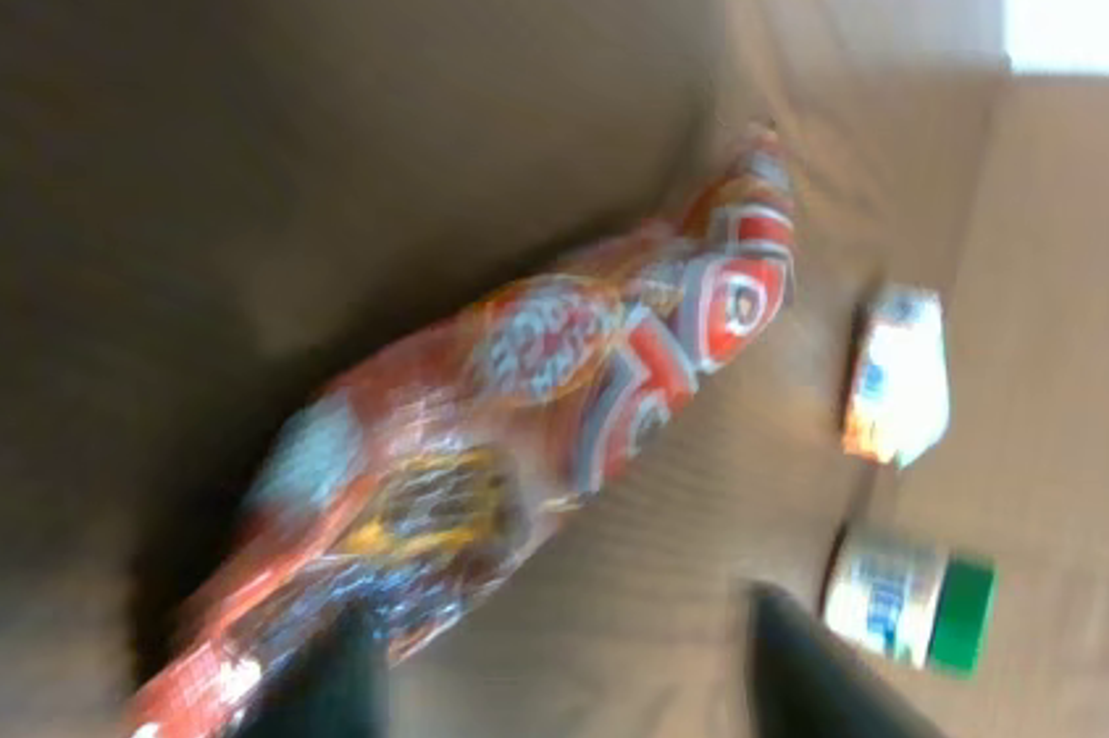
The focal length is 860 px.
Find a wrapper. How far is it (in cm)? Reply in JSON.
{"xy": [482, 445], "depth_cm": 12.6}
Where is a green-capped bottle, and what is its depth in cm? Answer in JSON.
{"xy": [905, 597], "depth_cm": 47.4}
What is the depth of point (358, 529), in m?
0.11
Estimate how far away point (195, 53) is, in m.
0.10
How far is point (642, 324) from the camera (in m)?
0.15
